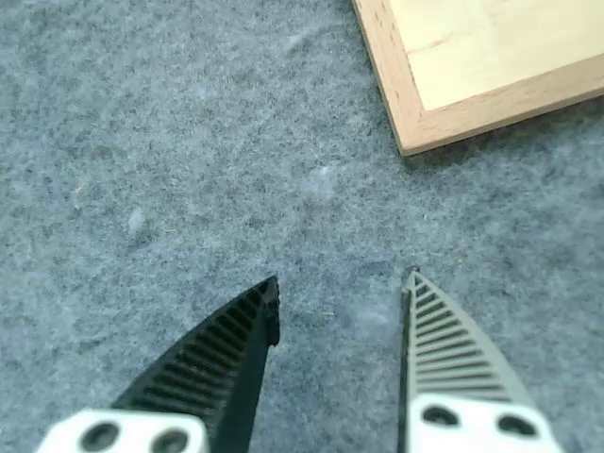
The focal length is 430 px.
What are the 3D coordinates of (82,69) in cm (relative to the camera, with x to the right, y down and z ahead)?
(-7.9, -5.7, 15.4)

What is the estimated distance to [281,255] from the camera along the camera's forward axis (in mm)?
138

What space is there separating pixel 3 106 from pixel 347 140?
129 mm

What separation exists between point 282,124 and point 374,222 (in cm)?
4.4

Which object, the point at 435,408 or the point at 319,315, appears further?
the point at 319,315

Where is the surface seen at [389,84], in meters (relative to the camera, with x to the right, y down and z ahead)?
(0.026, -0.043, 0.127)

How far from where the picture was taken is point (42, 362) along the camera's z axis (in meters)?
0.150

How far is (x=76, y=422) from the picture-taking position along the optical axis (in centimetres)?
7.2

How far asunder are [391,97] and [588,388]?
0.330 ft

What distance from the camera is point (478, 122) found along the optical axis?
122 millimetres

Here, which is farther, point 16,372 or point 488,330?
point 16,372

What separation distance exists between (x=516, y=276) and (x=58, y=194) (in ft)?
0.509

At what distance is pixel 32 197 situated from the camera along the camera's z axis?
15.5 centimetres

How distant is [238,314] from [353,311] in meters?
0.040

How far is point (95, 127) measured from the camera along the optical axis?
0.499 feet

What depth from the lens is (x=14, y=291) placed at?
0.154 metres

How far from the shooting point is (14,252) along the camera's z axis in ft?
0.508

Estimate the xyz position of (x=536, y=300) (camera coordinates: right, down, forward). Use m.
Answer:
(0.068, 0.021, 0.125)

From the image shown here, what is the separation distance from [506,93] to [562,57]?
0.022 m

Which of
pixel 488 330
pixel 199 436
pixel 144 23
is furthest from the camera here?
pixel 144 23

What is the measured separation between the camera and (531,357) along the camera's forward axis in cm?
12.4

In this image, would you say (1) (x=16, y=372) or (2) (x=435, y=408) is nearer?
(2) (x=435, y=408)

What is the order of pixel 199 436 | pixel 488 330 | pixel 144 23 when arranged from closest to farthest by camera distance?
pixel 199 436 → pixel 488 330 → pixel 144 23
